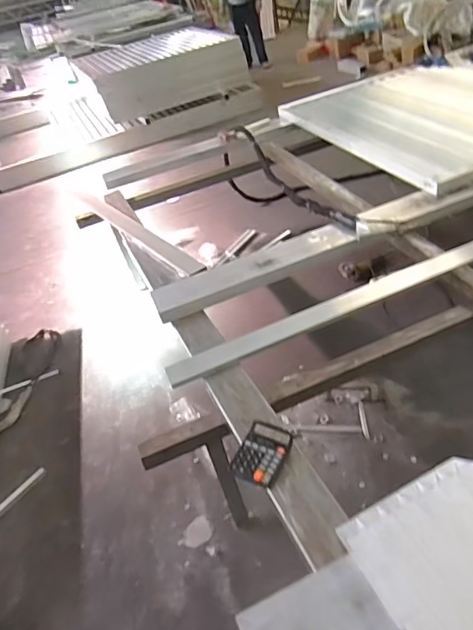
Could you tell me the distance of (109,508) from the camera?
1701 millimetres

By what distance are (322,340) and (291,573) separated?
4.395ft

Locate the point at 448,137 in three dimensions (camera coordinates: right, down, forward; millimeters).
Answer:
(916, -765, 2030)

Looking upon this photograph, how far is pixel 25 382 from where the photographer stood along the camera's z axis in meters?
2.21

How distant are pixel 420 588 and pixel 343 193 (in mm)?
1569

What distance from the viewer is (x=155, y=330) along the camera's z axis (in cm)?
235.2

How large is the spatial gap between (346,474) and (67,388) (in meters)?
1.30

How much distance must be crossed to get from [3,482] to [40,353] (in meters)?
0.68

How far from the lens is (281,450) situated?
42.73 inches

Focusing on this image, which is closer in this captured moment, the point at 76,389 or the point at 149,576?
the point at 149,576

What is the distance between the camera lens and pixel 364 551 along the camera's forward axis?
82.2 centimetres

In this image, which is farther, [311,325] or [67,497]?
[311,325]

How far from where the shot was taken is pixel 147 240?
6.247 feet

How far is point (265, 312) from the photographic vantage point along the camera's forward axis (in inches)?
103.77

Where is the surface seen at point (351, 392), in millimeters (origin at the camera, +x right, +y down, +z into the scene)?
(463, 312, 1884)

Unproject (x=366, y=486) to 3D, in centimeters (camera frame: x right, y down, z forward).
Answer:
(43.7, 57.7, 157.0)

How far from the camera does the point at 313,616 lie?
0.79 m

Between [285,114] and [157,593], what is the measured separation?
228.1 centimetres

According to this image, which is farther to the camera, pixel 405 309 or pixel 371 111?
pixel 371 111

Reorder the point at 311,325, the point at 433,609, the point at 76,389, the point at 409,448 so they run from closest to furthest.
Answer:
the point at 433,609 < the point at 409,448 < the point at 76,389 < the point at 311,325

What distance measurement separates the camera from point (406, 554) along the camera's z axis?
2.571 feet

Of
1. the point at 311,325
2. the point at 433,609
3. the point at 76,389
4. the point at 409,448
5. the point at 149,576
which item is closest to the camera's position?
the point at 433,609

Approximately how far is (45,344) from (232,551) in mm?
1431
